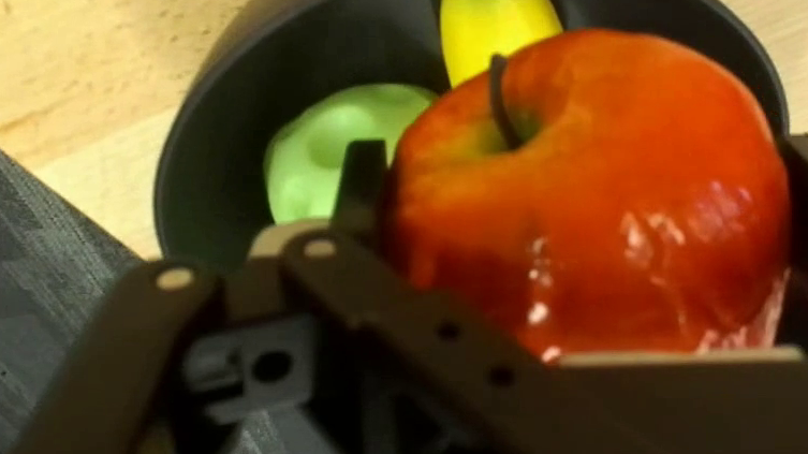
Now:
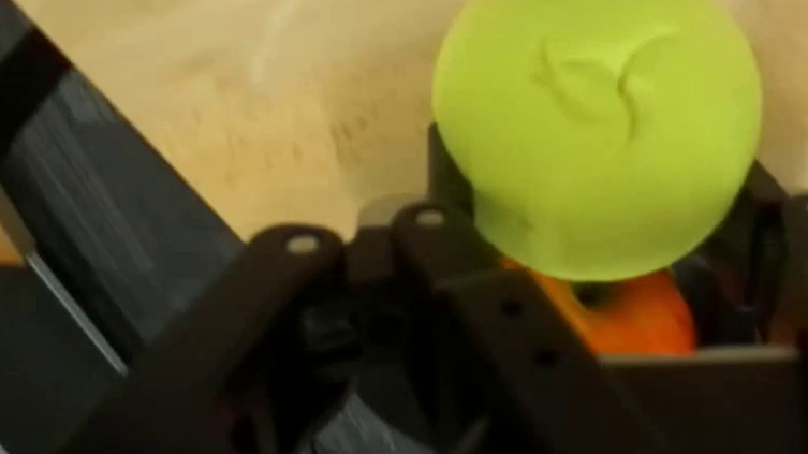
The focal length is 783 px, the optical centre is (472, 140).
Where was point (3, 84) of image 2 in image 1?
out of view
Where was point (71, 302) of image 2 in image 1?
out of view
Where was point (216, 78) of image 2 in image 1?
out of view
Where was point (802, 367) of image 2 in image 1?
on the gripper
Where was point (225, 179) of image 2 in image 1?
out of view
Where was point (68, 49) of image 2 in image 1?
out of view
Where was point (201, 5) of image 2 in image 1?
out of view
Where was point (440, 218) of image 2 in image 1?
on the gripper
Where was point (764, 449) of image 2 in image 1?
on the gripper
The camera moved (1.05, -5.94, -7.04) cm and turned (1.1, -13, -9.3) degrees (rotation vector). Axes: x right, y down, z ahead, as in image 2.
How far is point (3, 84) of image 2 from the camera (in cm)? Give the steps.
Match in image 1: out of view, so can't triangulate
Depth ≈ 73.1 cm
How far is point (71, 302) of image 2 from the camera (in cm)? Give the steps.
Match in image 1: out of view, so can't triangulate
Depth ≈ 178.5 cm
